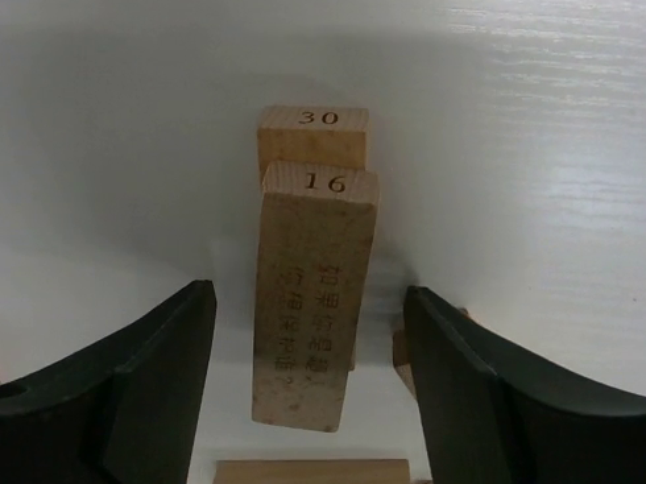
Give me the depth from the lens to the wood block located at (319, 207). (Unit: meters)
0.108 meters
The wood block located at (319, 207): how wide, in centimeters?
2.4 centimeters
